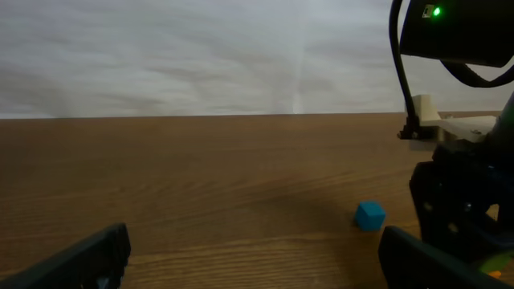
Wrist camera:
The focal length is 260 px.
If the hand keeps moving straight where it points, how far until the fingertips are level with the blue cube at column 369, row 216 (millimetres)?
194 millimetres
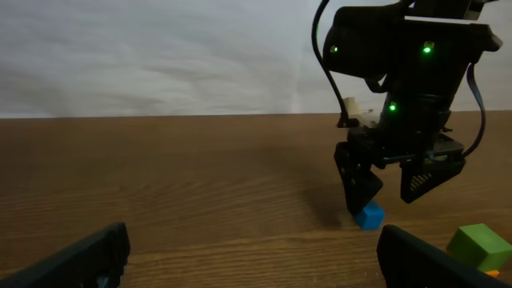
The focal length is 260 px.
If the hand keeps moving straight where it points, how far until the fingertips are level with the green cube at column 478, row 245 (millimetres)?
101 millimetres
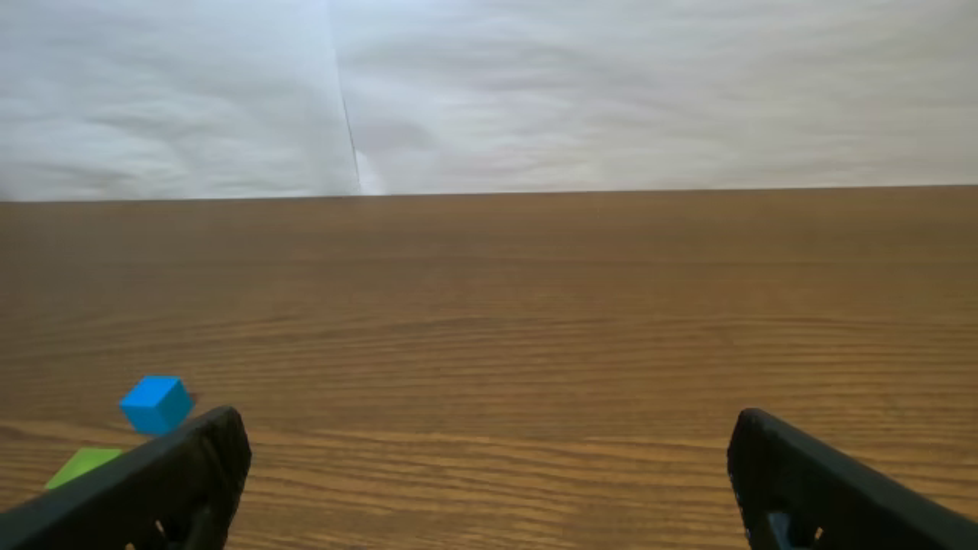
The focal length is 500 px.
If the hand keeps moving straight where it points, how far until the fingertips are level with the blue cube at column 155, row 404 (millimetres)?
166 millimetres
